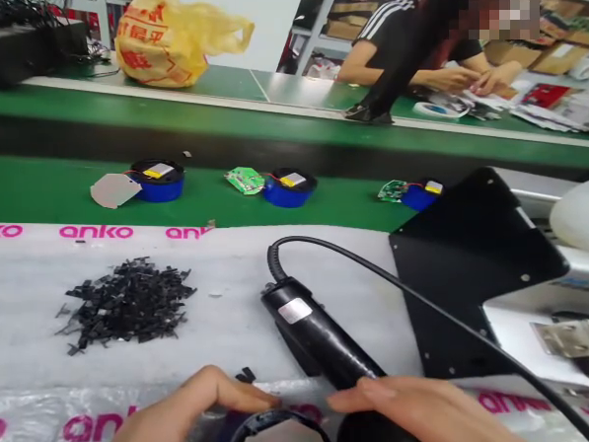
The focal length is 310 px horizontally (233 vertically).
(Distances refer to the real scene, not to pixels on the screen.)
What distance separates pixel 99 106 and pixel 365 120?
53.0cm

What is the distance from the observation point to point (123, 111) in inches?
18.80

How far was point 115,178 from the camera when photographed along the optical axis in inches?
11.15

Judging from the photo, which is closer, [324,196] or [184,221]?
[184,221]

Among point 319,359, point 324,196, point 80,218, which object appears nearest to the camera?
point 319,359

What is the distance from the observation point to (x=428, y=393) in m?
0.17

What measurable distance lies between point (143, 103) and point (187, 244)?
39.9cm

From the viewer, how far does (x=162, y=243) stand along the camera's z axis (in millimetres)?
276

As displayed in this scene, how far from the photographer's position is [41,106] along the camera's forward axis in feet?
1.39

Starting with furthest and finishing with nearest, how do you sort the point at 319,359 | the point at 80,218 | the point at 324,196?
the point at 324,196
the point at 80,218
the point at 319,359

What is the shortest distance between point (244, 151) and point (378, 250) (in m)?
0.34

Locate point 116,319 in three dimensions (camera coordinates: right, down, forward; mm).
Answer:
(-126, 93, 201)

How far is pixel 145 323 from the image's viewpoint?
0.21m

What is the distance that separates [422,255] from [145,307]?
0.26 metres

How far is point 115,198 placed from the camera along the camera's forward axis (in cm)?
29.2

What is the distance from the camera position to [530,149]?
92.5 centimetres

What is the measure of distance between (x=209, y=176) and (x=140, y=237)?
0.489ft

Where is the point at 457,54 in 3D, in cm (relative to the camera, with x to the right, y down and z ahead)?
(48.8, -69.0, 106.4)

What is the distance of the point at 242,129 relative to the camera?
0.55 meters

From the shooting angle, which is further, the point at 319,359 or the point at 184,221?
the point at 184,221

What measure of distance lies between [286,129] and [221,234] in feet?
1.25

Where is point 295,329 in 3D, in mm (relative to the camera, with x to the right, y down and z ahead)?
(-1, 105, 234)
